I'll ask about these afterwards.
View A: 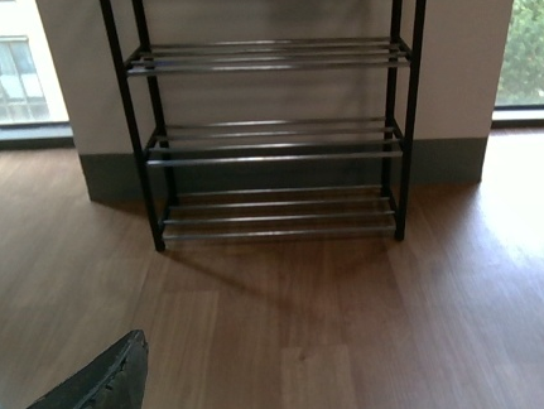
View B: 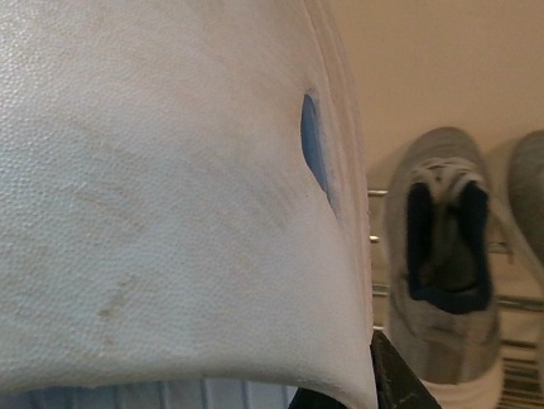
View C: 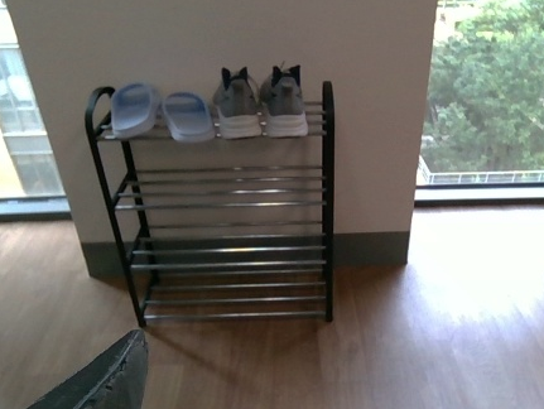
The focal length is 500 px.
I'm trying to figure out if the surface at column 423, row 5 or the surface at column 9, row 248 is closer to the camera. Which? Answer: surface at column 423, row 5
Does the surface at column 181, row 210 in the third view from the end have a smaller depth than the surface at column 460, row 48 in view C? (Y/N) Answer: Y
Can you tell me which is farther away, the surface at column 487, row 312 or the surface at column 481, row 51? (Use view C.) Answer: surface at column 481, row 51
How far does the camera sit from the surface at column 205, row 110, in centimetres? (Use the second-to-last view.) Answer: 6.8
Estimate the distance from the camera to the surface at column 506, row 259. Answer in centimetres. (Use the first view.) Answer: 92.1
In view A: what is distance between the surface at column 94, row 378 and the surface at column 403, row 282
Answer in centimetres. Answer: 85.4
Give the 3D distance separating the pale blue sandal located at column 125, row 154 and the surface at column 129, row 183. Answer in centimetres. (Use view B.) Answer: 0.4
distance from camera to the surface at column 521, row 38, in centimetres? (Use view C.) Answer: 151.5
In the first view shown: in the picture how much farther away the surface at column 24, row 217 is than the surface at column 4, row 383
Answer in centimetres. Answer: 43.2
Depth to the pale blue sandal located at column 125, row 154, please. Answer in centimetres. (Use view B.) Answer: 6.2
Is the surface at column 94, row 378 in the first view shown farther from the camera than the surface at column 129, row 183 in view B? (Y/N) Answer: Y
